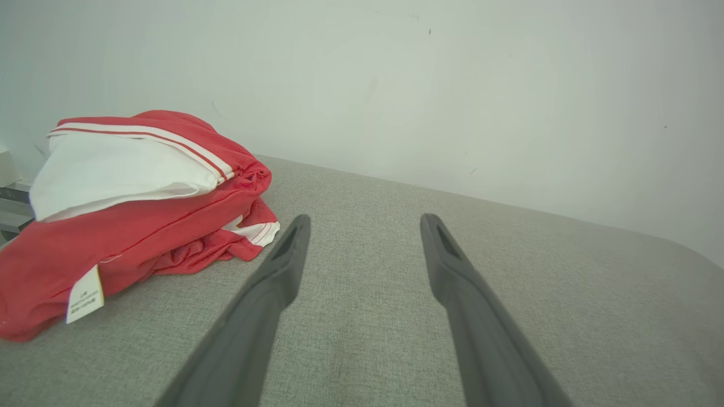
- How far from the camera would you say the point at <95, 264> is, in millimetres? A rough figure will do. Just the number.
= 181
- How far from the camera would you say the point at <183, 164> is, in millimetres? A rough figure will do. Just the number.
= 224
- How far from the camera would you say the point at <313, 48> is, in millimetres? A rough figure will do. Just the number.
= 513
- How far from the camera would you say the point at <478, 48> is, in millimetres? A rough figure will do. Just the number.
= 508
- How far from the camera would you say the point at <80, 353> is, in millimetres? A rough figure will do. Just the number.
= 166
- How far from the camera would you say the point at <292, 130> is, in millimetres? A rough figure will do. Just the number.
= 589
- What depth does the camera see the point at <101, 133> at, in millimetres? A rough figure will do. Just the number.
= 220
